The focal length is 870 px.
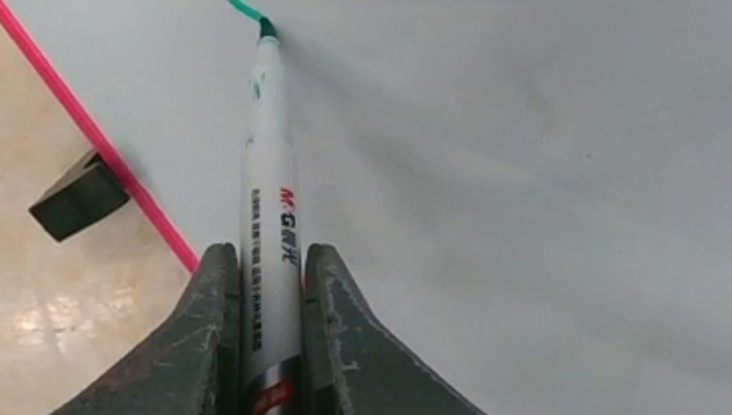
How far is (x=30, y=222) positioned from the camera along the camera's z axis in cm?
26.2

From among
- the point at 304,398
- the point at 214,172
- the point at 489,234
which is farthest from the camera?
the point at 214,172

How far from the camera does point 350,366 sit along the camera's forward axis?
0.089 meters

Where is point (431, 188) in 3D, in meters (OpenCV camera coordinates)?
(0.013, -0.004, 0.182)

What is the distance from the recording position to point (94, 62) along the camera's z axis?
214mm

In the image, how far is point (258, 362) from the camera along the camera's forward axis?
0.096 meters

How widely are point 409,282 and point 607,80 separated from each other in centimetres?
7.4

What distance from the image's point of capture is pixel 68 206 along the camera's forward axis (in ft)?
0.752

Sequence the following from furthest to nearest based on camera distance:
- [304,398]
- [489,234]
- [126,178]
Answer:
[126,178]
[489,234]
[304,398]

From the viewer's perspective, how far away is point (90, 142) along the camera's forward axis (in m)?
0.257

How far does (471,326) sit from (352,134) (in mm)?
53

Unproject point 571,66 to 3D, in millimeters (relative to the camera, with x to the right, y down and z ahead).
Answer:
(35, -24, 148)

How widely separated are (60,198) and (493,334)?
11.9cm

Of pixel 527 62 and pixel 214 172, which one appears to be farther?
pixel 214 172

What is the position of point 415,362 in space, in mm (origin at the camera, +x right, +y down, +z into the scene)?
(5, 16, 93)

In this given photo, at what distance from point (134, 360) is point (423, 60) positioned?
3.63 inches

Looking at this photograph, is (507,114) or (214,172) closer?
(507,114)

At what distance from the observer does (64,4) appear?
0.678ft

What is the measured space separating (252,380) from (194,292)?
2.8 cm

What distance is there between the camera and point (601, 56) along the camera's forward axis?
0.145m

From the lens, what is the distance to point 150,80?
208mm

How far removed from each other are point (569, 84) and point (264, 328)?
0.252 ft

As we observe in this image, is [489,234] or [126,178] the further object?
[126,178]
